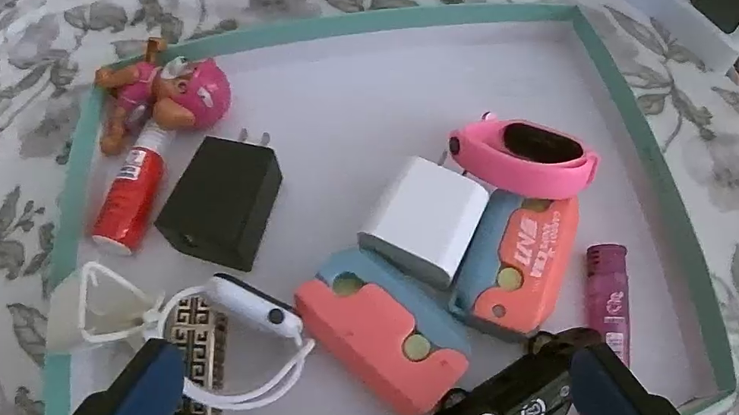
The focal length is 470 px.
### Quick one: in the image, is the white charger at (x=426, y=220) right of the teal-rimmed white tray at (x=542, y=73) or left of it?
Left.

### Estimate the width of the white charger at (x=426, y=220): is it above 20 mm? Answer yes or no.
Yes.

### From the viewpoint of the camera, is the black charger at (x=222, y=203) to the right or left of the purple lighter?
Left.

